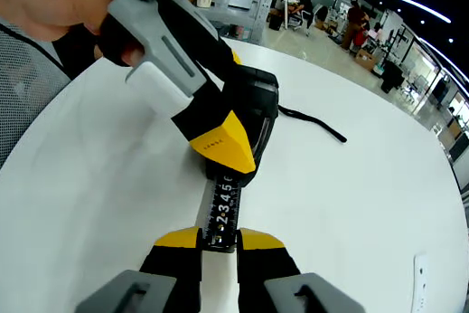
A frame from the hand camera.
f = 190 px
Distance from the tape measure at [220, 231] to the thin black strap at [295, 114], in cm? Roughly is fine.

It comes to 19 cm.

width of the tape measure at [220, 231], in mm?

Best guess: 20 mm.

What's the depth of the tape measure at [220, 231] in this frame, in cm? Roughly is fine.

It's 12 cm away.

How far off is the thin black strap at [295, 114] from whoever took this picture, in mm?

251 mm or so.

